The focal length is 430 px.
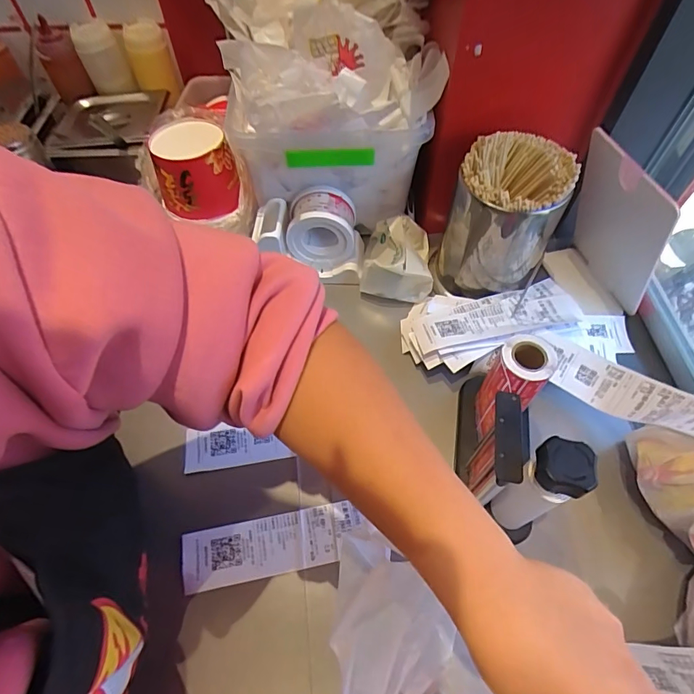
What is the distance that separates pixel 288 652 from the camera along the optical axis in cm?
38.7

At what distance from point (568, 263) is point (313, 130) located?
0.421m

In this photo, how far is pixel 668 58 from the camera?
45.1 centimetres

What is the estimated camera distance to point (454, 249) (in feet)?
1.869

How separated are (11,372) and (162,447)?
31.8cm

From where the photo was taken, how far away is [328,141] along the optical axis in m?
0.524

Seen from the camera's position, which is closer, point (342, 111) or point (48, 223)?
point (48, 223)

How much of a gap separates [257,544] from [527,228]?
449mm

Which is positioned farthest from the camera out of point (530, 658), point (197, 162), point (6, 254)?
point (197, 162)

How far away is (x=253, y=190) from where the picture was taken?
0.599 metres

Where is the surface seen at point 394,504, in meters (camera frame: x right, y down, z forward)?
(0.025, 0.083, 0.228)

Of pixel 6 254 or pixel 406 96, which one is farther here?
pixel 406 96

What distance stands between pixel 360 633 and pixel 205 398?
0.615 feet

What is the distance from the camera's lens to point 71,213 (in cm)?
19.8

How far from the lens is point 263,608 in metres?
0.405

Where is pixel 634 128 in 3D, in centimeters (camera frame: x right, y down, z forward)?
(34.5, -26.2, 51.8)

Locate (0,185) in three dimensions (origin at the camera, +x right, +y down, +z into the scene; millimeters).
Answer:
(-148, -69, 184)

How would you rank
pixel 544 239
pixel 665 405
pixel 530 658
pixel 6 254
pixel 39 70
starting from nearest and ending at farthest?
pixel 6 254 < pixel 530 658 < pixel 665 405 < pixel 544 239 < pixel 39 70

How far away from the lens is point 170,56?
2.498 ft

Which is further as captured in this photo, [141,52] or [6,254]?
[141,52]

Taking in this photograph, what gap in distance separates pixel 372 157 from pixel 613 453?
0.445 meters

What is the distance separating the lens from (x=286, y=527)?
1.455ft

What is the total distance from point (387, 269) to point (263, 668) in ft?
1.445
